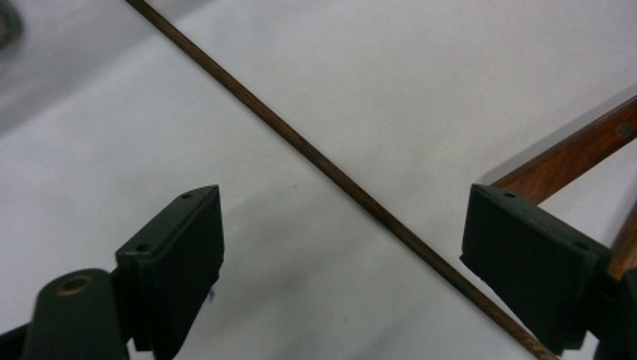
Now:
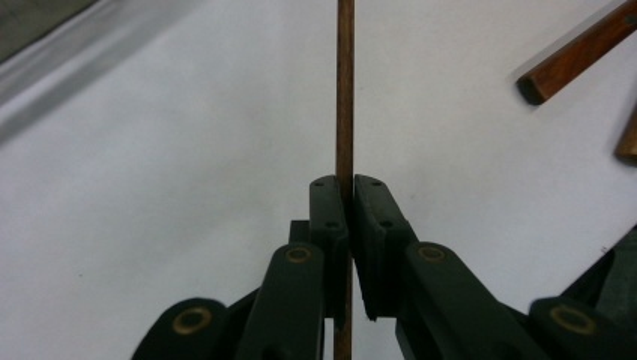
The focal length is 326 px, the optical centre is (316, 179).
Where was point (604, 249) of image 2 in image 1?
out of view
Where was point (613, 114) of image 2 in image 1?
[597, 234]
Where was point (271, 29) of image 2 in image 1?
[190, 108]
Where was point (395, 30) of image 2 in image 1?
[343, 119]
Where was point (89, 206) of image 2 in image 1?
out of view
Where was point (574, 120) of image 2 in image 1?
hidden
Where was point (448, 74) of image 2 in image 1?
[403, 175]
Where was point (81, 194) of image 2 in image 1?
out of view
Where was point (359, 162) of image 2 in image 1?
hidden
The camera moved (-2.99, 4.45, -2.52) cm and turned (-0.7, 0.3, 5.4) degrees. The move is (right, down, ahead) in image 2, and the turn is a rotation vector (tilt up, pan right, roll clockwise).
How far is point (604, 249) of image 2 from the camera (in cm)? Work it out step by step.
Match in image 1: out of view, so can't triangulate
Depth ≈ 16.5 cm
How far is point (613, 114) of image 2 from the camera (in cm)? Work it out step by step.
Match in image 1: (597, 234)
Lens distortion: small
Corrected for the turn = (597, 234) rotated by (0.7, -0.3, -5.4) degrees = (597, 203)
Disparity in y = 203 - 114 = 89 px
Pixels from centre = 203 - 179 = 24 px
Depth = (focal length * move down - pixels from centre * move ahead) / disparity = (326 * 4.45 - 24 * (-2.52)) / 89 = (1450.7 - (-60.48)) / 89 = 1511.18 / 89 = 17.0 cm
